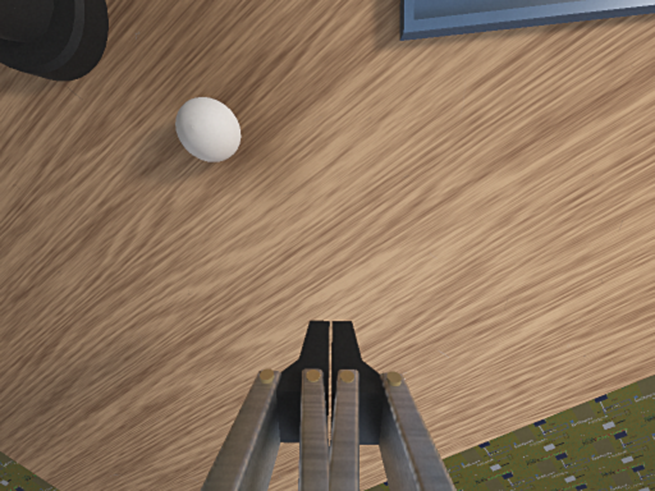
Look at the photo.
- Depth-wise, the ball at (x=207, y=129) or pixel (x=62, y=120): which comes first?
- the ball at (x=207, y=129)
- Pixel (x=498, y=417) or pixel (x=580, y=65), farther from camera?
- pixel (x=498, y=417)
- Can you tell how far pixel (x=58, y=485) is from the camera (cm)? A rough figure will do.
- about 34 centimetres
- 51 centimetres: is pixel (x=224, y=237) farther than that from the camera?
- no
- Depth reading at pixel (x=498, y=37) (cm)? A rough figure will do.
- about 16 centimetres
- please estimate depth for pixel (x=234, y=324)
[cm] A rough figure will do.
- about 24 centimetres
